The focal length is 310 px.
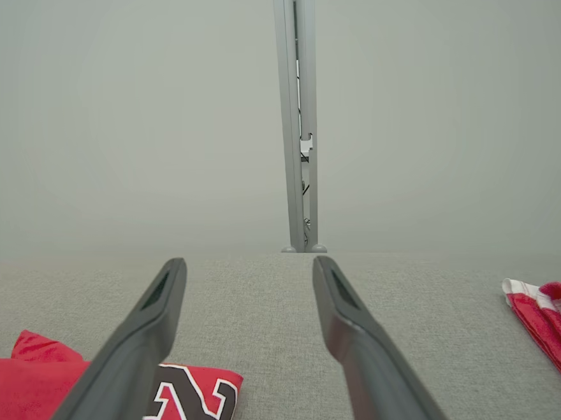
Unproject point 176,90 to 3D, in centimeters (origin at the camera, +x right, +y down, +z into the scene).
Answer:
(-22.6, -25.9, 68.5)

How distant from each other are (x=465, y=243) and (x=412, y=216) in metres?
0.13

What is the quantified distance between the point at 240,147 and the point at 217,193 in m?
0.12

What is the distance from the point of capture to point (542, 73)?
0.61 metres

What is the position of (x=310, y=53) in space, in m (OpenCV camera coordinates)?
(0.055, -0.304, 0.648)

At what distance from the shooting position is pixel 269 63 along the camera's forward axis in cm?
65.7

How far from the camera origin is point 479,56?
61.5 centimetres

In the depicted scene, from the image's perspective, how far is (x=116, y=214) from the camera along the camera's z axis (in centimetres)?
80.1

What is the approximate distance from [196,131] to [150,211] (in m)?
0.25

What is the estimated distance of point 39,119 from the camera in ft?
2.38

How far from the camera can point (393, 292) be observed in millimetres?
350

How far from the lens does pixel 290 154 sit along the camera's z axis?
71.3 centimetres

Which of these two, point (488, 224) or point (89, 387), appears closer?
point (89, 387)

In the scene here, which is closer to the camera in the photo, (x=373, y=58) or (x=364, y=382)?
(x=364, y=382)

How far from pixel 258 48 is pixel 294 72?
0.09 meters

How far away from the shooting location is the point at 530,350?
0.26 m

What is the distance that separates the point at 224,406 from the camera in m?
0.19

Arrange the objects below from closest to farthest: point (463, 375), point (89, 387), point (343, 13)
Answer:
point (89, 387)
point (463, 375)
point (343, 13)

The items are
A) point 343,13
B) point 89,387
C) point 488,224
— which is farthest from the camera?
point 488,224

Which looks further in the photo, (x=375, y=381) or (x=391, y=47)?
(x=391, y=47)

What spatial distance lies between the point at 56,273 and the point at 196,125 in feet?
1.38

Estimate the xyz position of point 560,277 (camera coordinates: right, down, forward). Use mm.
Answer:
(315, 77, 374)

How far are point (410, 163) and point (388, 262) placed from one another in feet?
1.09
